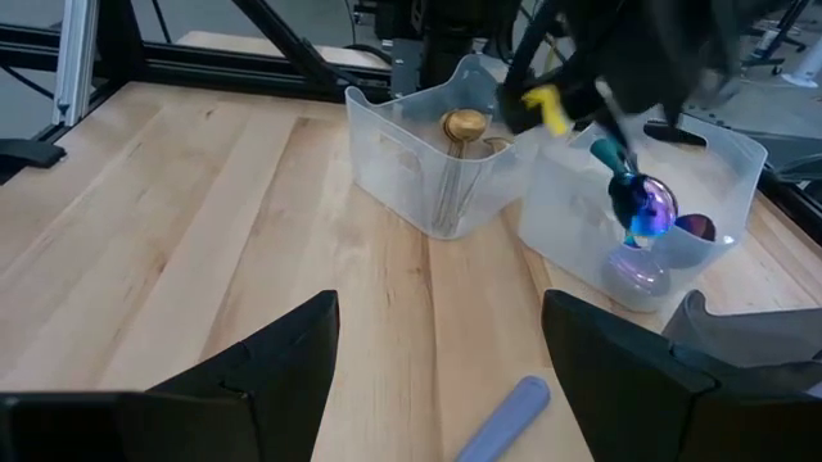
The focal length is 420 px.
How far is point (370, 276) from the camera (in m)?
0.30
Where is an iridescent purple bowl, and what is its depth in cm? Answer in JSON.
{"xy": [638, 199], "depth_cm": 26.1}
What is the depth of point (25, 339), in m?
0.23
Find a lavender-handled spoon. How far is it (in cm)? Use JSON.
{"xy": [505, 421], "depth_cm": 22.7}
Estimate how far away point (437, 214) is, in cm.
32.2
